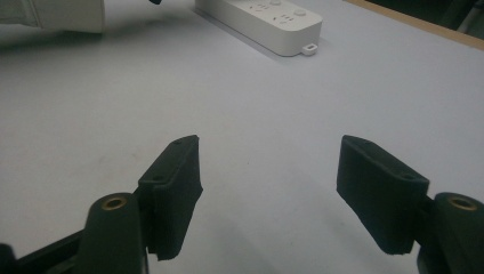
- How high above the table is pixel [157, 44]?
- Measured up from the table, pixel [157, 44] is at 0 millimeters.
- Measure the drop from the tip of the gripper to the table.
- The tool tip's height over the table is 60 millimeters.
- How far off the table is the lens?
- The lens's height over the table is 147 millimeters.
